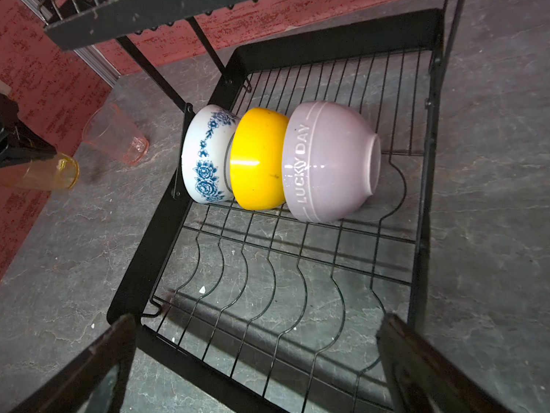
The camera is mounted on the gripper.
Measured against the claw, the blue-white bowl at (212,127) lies left.
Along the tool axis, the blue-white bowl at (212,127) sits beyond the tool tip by twenty-one centimetres.
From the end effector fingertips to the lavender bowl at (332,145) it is fifteen centimetres.
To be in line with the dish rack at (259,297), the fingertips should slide one centimetre to the right.
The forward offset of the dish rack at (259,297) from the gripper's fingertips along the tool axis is fourteen centimetres.
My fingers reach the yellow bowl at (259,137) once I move one centimetre to the right, two centimetres up and seventeen centimetres forward.
